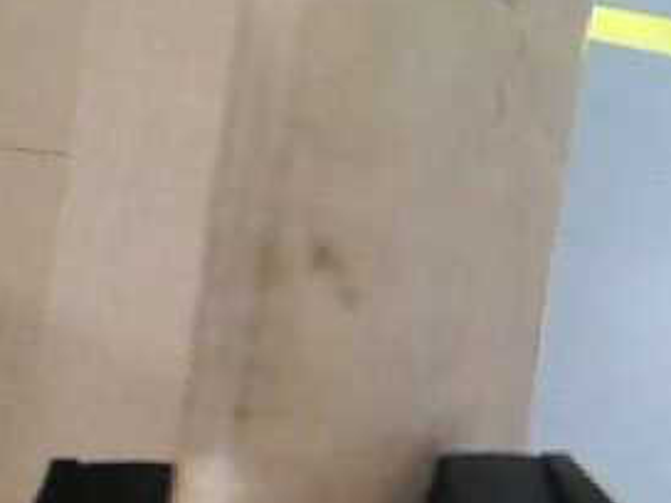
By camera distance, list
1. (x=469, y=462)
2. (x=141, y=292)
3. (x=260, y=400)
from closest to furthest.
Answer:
1. (x=260, y=400)
2. (x=469, y=462)
3. (x=141, y=292)

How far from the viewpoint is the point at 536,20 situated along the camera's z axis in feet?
0.512

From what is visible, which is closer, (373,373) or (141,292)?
(373,373)

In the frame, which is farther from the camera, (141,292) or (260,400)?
(141,292)

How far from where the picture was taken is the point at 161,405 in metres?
0.331

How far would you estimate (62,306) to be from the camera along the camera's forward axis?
0.342 meters

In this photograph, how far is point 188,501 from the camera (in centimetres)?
7.6

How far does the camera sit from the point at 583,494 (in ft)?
0.333

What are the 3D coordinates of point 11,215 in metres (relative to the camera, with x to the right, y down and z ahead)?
(-0.094, -0.010, 0.349)

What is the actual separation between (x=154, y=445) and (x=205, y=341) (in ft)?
0.856

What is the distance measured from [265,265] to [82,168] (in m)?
0.270

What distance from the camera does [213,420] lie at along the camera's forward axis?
0.249 feet

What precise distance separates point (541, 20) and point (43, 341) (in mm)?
221

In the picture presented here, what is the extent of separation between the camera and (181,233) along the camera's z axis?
33.0 cm

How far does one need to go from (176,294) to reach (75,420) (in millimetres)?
46

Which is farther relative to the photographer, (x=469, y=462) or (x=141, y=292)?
(x=141, y=292)

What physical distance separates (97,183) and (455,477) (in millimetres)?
249

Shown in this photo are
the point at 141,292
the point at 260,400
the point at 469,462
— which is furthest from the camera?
the point at 141,292

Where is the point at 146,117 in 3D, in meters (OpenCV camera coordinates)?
(-0.052, -0.037, 0.333)

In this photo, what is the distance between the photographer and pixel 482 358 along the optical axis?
0.152 metres

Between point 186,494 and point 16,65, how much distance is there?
0.968 feet

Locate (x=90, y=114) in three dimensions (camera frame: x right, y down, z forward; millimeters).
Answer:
(-69, -39, 339)

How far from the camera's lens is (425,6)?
0.100 metres
